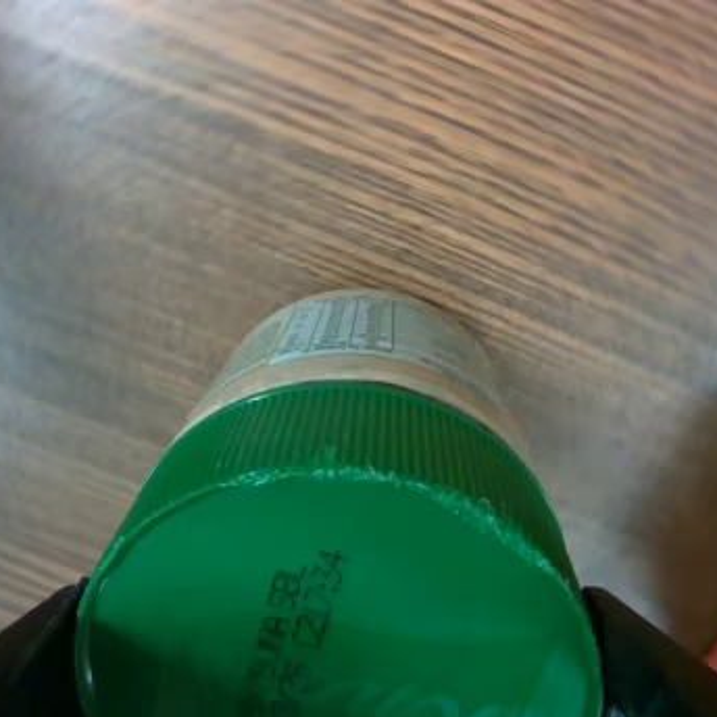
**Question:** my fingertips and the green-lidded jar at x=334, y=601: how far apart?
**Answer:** 0.8 inches

